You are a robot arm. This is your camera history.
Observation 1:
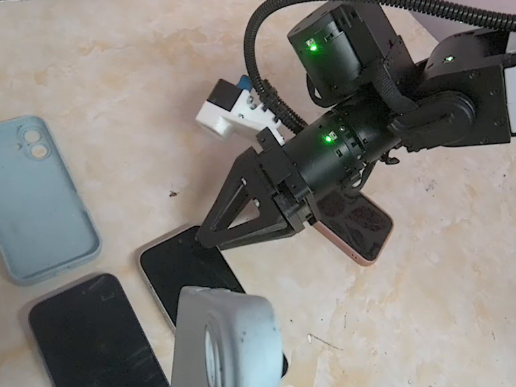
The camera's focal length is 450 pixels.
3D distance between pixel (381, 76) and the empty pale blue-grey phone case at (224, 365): 29 centimetres
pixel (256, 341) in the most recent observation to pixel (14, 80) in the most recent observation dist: 45 centimetres
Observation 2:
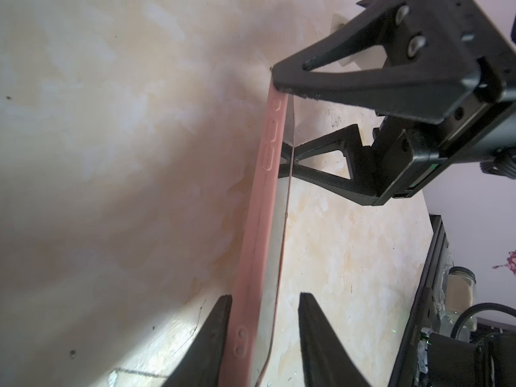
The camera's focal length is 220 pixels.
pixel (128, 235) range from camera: 11 centimetres
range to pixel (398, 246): 33 centimetres
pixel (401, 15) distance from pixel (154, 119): 14 centimetres
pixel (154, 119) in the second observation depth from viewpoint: 12 centimetres
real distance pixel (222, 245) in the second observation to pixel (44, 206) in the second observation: 9 centimetres
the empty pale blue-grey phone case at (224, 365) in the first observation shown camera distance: 9 centimetres
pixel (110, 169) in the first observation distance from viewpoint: 43 centimetres
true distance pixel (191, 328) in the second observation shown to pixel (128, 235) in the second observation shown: 6 centimetres
